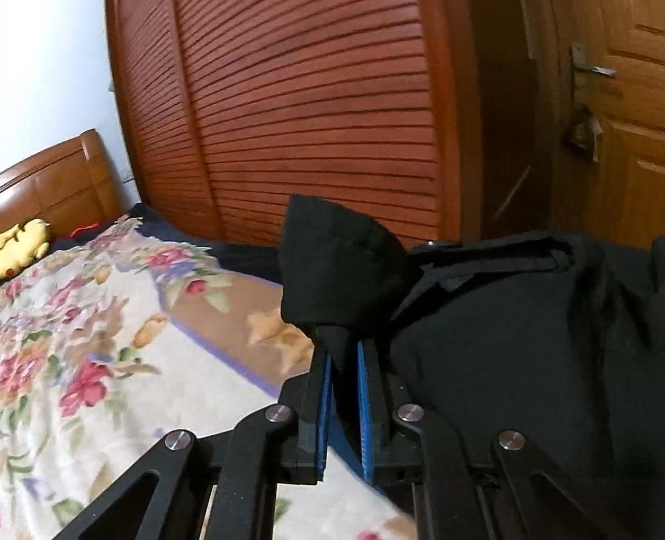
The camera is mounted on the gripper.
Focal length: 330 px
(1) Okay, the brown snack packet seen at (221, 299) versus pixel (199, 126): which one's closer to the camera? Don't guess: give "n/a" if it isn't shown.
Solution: n/a
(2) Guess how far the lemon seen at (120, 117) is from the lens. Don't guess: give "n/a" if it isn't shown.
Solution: n/a
(3) Let me check the distance from pixel (222, 29) to the slatted wooden wardrobe seen at (300, 99). Don't guess: give "n/a" if it isn't shown.
Solution: 26.1 centimeters
